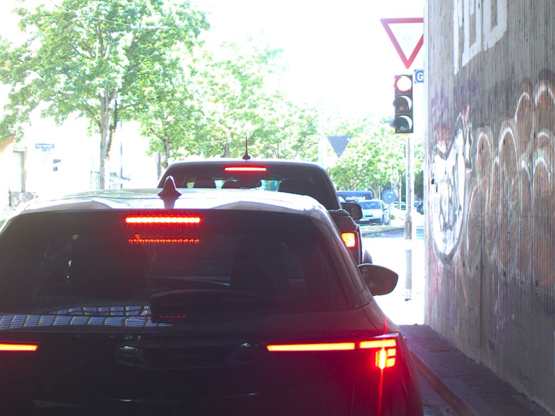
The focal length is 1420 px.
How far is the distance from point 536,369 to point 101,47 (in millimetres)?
49643

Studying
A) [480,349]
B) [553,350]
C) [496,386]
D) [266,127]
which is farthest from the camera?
[266,127]

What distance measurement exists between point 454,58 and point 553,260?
527cm

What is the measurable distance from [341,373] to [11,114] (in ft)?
202

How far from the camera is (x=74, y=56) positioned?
197ft

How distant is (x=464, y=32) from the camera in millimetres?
13602

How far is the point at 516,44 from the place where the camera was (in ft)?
35.4

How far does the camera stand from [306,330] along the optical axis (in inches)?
173

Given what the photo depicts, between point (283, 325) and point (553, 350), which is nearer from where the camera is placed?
point (283, 325)

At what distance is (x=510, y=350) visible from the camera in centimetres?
1101

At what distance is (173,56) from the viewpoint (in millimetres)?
56515

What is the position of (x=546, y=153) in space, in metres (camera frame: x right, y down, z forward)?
(1.82, -0.37, 9.62)

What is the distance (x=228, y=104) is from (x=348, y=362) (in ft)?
201

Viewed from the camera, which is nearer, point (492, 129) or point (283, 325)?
point (283, 325)

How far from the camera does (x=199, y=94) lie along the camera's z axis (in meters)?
60.4

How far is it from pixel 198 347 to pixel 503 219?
737 cm

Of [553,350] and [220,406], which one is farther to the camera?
[553,350]

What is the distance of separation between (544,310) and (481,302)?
9.14 feet

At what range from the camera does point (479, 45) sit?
1274cm

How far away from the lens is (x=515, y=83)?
10.9 metres

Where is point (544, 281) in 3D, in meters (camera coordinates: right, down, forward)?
(1.83, 0.50, 9.69)

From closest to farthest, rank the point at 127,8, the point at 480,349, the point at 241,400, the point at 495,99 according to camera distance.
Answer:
the point at 241,400, the point at 495,99, the point at 480,349, the point at 127,8

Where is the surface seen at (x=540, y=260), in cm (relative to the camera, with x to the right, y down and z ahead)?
(183, 36, 986)
